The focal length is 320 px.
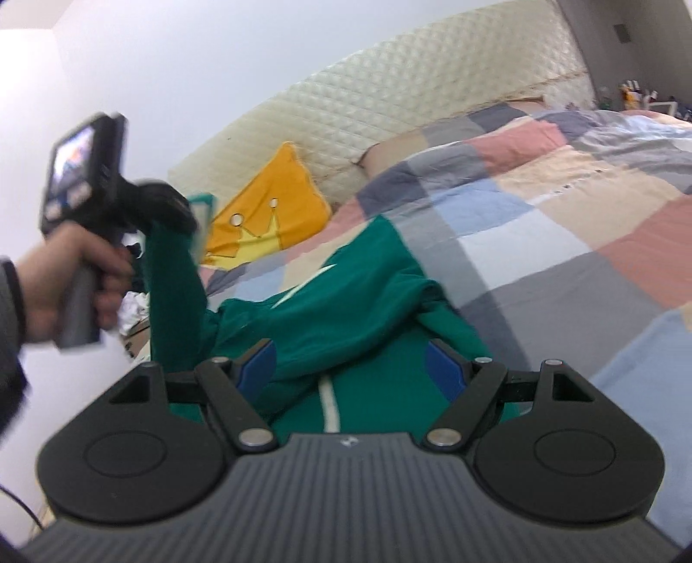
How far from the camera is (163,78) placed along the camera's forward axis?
1046mm

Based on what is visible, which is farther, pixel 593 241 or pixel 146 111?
pixel 146 111

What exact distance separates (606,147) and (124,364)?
1.841 metres

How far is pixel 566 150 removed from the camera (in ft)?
1.976

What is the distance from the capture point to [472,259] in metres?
0.451

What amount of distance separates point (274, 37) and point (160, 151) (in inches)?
28.34

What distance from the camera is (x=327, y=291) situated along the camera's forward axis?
0.432 m

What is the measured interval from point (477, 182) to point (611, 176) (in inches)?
12.75

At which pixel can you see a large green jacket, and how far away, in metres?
(346, 321), 0.394 metres

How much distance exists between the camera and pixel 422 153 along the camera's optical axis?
768 mm

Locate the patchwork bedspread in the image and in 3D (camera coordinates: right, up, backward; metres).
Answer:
(541, 225), at (0.301, 0.067, -0.445)

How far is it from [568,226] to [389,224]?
0.947 ft

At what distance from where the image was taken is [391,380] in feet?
0.970

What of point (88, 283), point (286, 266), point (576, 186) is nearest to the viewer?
point (88, 283)

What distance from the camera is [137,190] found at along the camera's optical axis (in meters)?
0.216

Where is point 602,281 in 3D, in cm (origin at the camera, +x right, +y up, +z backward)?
(28.4, -1.6, -28.4)

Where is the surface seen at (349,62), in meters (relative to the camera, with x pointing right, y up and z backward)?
(-0.013, 0.714, -0.949)

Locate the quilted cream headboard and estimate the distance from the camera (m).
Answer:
(411, 95), 0.960 m

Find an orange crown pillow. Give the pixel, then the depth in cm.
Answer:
(273,217), 100.1 cm

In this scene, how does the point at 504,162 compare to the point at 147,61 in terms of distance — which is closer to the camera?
the point at 504,162

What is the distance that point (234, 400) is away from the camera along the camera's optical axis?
0.069 m
